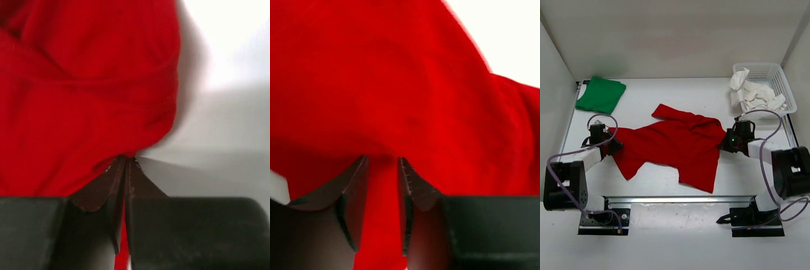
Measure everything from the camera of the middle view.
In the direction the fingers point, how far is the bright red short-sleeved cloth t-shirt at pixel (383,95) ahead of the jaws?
1.4 in.
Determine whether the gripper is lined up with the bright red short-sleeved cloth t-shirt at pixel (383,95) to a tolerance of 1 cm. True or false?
False.
